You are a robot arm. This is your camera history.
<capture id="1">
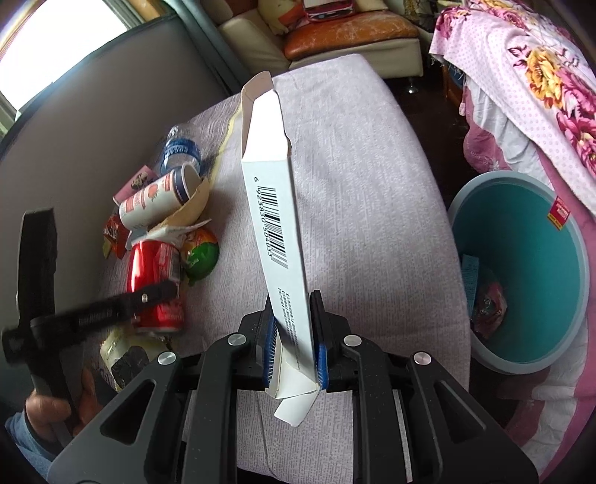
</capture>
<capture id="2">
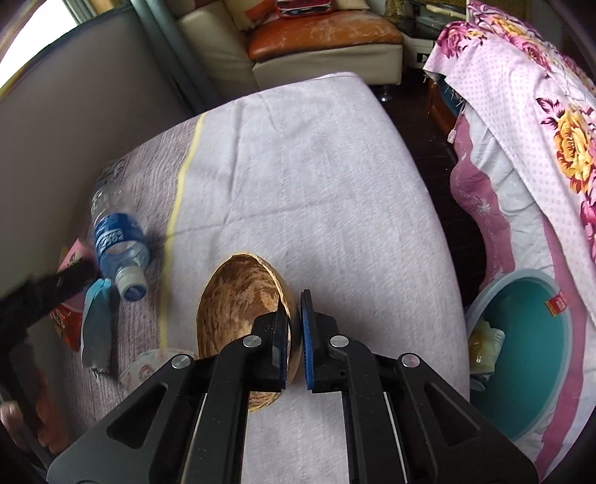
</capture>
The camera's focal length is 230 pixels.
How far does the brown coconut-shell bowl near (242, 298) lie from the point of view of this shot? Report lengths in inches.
Roughly 5.9 in

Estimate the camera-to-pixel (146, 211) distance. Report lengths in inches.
Roughly 9.9 in

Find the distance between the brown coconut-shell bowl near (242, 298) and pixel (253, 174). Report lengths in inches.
Roughly 5.1 in

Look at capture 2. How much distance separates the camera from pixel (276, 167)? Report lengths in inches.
Roughly 8.8 in

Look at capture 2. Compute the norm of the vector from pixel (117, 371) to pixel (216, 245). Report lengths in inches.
Roughly 7.9 in

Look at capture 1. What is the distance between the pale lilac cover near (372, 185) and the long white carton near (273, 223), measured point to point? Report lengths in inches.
Roughly 5.8 in

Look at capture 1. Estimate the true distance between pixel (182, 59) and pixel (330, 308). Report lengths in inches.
Roughly 45.3 in

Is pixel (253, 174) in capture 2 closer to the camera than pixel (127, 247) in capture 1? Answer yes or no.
Yes

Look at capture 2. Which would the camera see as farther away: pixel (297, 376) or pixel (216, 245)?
Pixel (216, 245)

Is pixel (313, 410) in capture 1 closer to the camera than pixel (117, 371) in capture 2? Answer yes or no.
Yes

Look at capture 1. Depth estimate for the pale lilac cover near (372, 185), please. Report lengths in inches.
Roughly 7.6 in

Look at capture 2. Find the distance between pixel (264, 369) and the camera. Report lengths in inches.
Roughly 2.7 in

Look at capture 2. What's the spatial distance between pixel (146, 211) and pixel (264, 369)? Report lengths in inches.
Roughly 10.6 in

